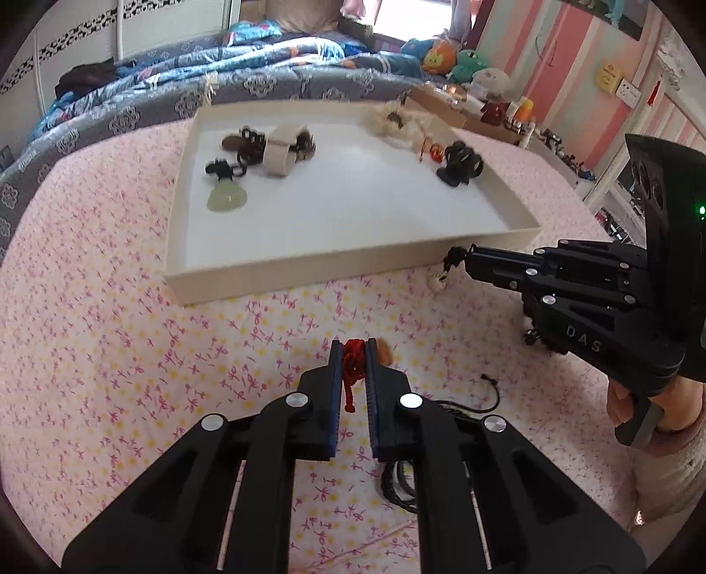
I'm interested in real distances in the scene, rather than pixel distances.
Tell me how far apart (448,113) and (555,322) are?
654 mm

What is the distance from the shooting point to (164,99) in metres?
0.402

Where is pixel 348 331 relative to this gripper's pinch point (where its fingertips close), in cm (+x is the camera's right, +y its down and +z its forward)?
(-0.2, -0.5, 3.3)

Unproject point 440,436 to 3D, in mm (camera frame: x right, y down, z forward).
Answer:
(22, 39, 59)

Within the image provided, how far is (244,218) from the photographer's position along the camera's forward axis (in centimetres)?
19.3

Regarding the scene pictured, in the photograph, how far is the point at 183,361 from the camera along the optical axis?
128 millimetres

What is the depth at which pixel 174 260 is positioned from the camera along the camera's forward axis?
13.9 centimetres

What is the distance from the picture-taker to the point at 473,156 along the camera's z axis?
0.260 meters

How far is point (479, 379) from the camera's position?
164 millimetres

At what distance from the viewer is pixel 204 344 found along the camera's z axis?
0.448 ft

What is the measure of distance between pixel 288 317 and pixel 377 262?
68mm

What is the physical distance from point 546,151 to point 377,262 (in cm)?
81.1

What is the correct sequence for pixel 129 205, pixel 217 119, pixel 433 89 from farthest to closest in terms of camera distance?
pixel 433 89 → pixel 217 119 → pixel 129 205

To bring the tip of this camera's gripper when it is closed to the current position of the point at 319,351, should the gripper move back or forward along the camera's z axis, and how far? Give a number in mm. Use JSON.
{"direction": "forward", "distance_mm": 22}

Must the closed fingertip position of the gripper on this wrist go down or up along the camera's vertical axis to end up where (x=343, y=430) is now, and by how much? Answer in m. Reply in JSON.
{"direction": "down", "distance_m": 0.045}

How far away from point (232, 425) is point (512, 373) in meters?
0.189

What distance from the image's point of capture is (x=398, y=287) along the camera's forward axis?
0.191 m

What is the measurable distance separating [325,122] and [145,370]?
32.5cm

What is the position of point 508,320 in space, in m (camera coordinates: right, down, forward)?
(0.129, 0.032, 0.198)

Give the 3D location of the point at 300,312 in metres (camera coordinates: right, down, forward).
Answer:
(-0.032, 0.019, 0.164)

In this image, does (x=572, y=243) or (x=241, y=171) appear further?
(x=241, y=171)

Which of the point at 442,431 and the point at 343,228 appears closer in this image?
the point at 442,431

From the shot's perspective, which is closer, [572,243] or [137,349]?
[137,349]

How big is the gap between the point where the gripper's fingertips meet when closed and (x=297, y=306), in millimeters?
52

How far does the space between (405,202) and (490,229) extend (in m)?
0.099

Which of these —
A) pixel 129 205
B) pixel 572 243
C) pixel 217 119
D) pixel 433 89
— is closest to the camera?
pixel 572 243

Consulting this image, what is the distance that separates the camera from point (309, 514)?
0.099 m
